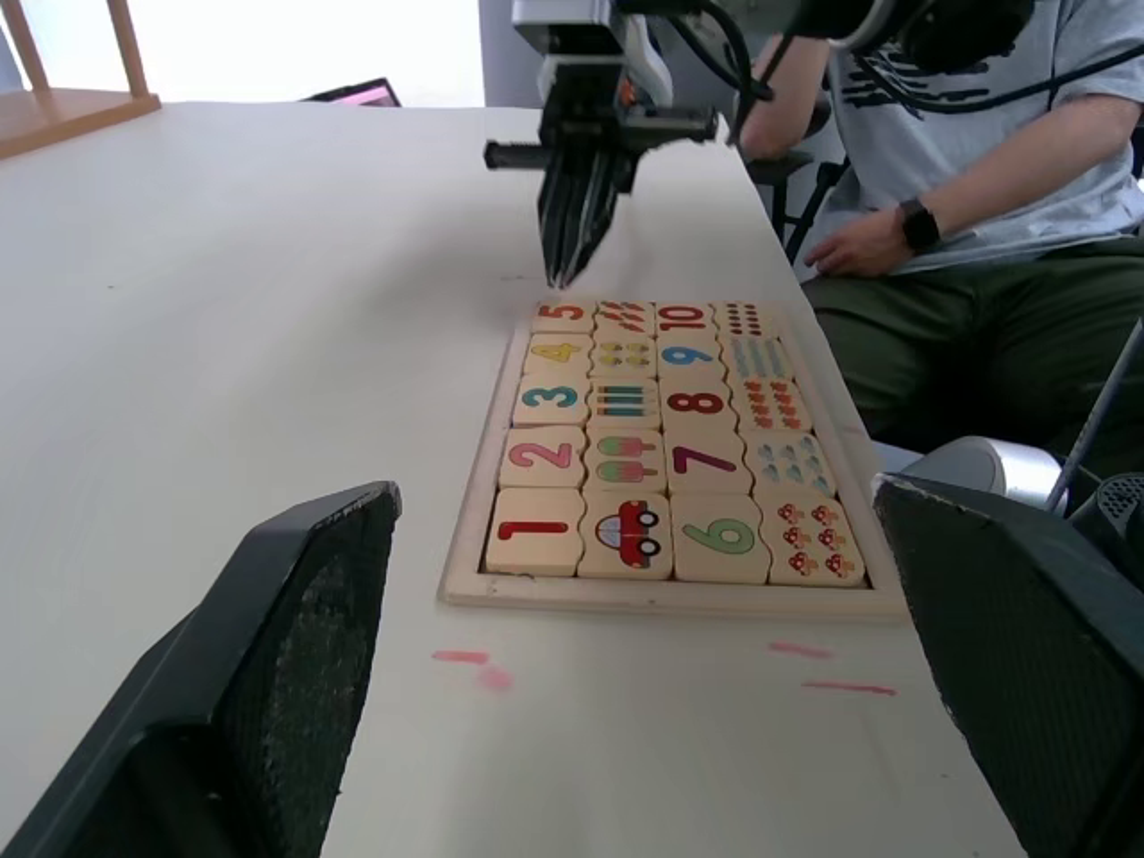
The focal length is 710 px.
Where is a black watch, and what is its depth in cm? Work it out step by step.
Location: (919, 224)
Edge pixels: (911, 201), (927, 249)
Apparent size = sqrt((927 - 911)^2 + (249 - 201)^2) = 51 px
True size ≈ 6.4 cm
Depth = focal length * true size / apparent size = 710 * 6.4 / 51 = 89.1 cm
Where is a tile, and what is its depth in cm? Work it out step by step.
Location: (626, 526)
Edge pixels: (581, 535), (671, 535)
Apparent size = 671 - 581 = 90 px
True size ≈ 2.7 cm
Depth = focal length * true size / apparent size = 710 * 2.7 / 90 = 21.3 cm
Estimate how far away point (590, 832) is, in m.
0.150
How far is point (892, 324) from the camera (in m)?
0.896
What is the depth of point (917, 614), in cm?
9.1
